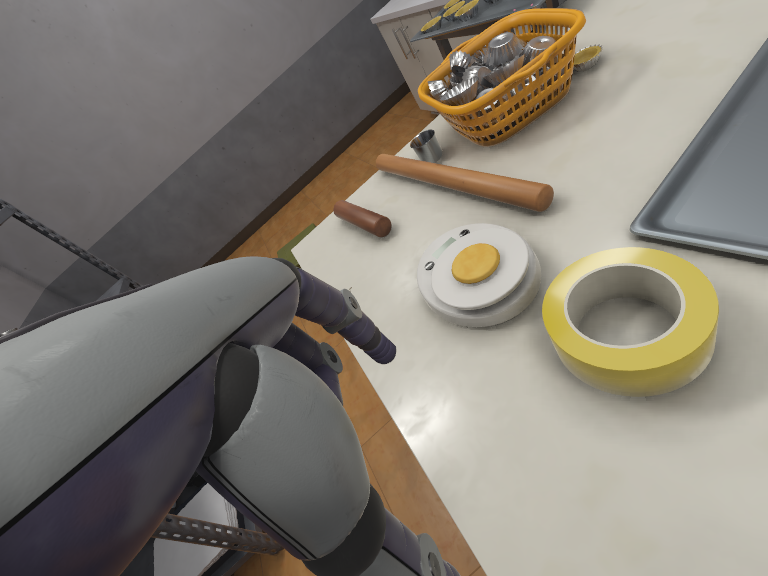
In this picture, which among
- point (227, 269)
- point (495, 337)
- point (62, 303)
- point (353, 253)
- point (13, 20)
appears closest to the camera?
point (227, 269)

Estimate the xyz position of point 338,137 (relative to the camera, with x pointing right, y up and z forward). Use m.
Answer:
(-0.379, 1.253, 3.001)

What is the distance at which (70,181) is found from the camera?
2.39 m

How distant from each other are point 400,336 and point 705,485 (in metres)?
0.30

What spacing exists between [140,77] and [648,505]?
3.07m

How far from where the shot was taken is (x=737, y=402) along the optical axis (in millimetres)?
253

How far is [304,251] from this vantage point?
73.3cm

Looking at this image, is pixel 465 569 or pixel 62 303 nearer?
pixel 465 569

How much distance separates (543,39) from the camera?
555 mm

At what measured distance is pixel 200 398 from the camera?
0.07 metres

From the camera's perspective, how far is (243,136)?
2.70 m

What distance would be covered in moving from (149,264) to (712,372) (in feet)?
10.86

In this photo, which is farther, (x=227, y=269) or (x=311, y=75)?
(x=311, y=75)

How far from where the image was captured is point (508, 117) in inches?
21.62

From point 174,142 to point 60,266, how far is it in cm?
121.3

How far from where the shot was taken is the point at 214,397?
72 millimetres

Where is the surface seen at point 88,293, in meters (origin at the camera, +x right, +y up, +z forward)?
(-2.244, -0.042, 2.737)

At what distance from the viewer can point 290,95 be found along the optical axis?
2708 mm

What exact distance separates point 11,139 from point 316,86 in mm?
1939

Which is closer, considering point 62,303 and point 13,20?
point 13,20

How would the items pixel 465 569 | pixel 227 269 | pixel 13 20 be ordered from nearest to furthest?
pixel 227 269
pixel 465 569
pixel 13 20

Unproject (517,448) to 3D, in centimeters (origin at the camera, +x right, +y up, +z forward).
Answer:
(11.5, -13.8, 31.0)

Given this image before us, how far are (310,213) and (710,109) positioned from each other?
2.48 meters
